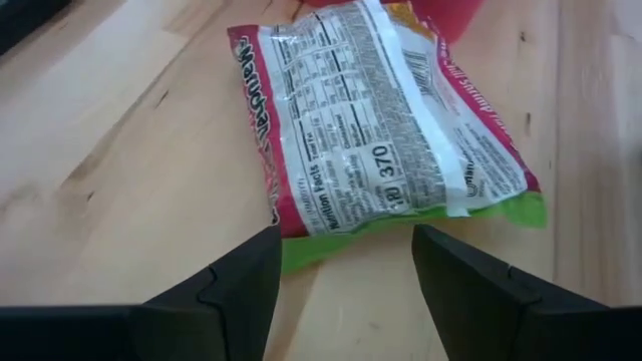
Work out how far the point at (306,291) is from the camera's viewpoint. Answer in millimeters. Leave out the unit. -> 137
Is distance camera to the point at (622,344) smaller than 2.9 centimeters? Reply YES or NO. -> NO
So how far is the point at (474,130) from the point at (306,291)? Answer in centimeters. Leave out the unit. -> 10.1
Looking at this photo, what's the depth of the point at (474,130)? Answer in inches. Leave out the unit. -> 5.6
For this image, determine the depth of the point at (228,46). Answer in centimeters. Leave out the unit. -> 20.6
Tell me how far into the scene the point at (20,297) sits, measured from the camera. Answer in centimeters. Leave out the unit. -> 13.1
